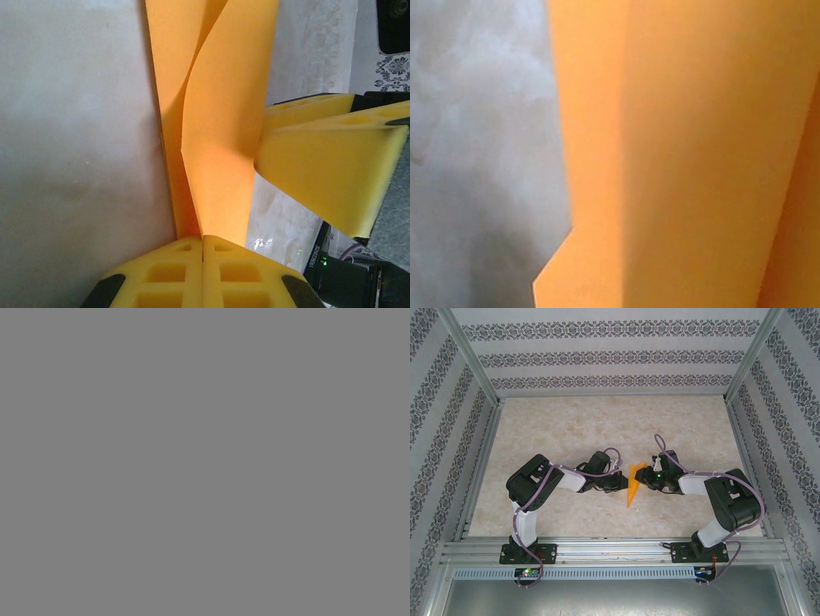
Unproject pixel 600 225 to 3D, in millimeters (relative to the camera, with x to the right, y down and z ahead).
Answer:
(-3, 14, 113)

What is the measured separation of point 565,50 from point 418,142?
85mm

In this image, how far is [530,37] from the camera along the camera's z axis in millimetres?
126

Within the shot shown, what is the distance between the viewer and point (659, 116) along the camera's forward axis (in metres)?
0.080

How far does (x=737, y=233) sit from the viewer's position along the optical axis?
0.077m

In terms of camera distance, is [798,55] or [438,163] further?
[438,163]

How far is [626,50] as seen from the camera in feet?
0.282

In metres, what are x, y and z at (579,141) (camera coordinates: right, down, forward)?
(-0.007, -0.002, 0.115)

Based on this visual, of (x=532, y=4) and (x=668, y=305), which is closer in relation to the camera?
(x=668, y=305)

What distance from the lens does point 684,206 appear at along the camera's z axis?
0.080 m

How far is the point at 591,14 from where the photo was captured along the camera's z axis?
10.6cm

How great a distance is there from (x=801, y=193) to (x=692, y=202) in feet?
0.049

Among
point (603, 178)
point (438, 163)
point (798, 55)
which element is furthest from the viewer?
point (438, 163)

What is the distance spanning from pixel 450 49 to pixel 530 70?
3.7 centimetres

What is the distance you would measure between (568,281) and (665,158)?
5.5 centimetres

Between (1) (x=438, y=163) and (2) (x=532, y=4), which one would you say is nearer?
(2) (x=532, y=4)

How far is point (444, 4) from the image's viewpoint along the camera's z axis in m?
0.153

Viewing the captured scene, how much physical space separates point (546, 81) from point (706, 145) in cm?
5.6

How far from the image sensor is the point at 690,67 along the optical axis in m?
0.075

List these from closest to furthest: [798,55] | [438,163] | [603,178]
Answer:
1. [798,55]
2. [603,178]
3. [438,163]

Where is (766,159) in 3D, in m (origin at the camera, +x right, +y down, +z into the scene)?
(0.019, 0.001, 0.073)

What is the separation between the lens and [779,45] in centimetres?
6.8
